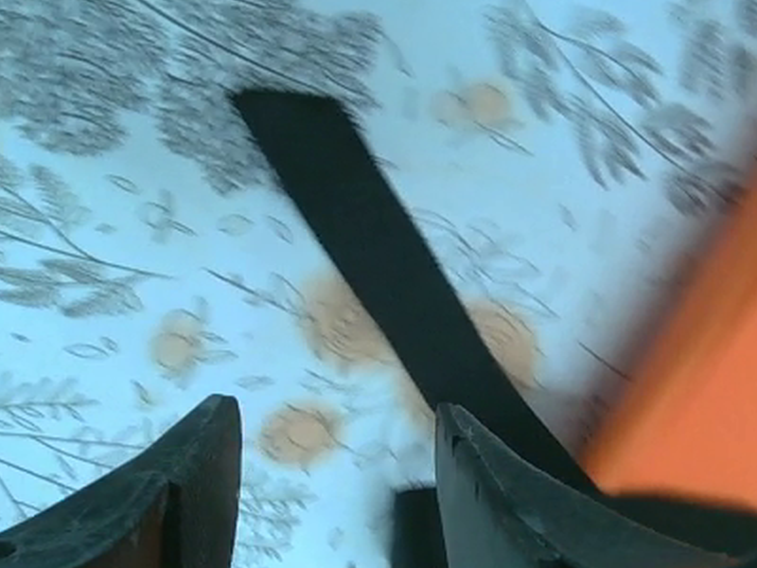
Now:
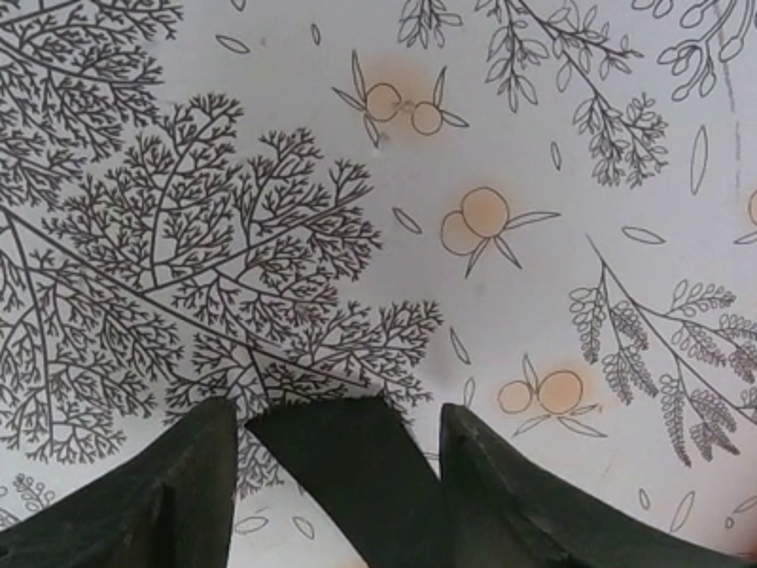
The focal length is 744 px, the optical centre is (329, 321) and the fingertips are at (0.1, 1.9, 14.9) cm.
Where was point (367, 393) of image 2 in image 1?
[327, 96]
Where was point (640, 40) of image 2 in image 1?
out of view
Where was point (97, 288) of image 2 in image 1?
out of view
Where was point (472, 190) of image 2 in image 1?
out of view
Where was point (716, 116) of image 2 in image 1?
out of view
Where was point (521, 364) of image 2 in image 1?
[453, 78]
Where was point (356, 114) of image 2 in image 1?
out of view
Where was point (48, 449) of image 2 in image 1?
[57, 140]
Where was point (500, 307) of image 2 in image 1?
[431, 23]
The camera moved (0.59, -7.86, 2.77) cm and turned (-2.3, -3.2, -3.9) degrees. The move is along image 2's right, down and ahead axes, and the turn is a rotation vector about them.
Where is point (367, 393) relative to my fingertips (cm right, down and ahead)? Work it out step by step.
Same point in image 1: (327, 96)
Lens distortion: small
Without the rotation = (327, 96) rotated by (2.3, 3.2, 3.9) degrees = (385, 64)
Shift in y = 64 - 393 = -329 px
Pixels from centre = 64 - 321 = -257 px
Depth = (focal length * move down - pixels from centre * move ahead) / shift = (744 * (-7.86) - (-257) * 2.77) / (-329) = (-5847.84 - (-711.89)) / (-329) = -5135.95 / (-329) = 15.6 cm
Right of the camera = (x - centre x) * depth / focal length = (367 - 329) * 15.6 / 744 = 0.8 cm
Down from the camera = (y - centre y) * depth / focal length = (393 - 321) * 15.6 / 744 = 1.5 cm
From the fingertips = (right, down, depth) - fingertips = (0.8, 1.5, 15.6) - (0.1, 1.9, 14.9) = (0.7, -0.4, 0.7) cm
Would the fingertips close on that exact spot? maybe
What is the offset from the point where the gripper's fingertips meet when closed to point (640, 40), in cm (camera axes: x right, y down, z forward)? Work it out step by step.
Same point in image 1: out of view, so can't triangulate
Depth: about 14.1 cm
Right of the camera = (x - centre x) * depth / focal length = (640 - 329) * 14.1 / 744 = 5.9 cm
Down from the camera = (y - centre y) * depth / focal length = (40 - 321) * 14.1 / 744 = -5.3 cm
From the fingertips = (right, down, depth) - fingertips = (5.9, -5.3, 14.1) - (0.1, 1.9, 14.9) = (5.8, -7.2, -0.8) cm
Would the fingertips close on that exact spot? no
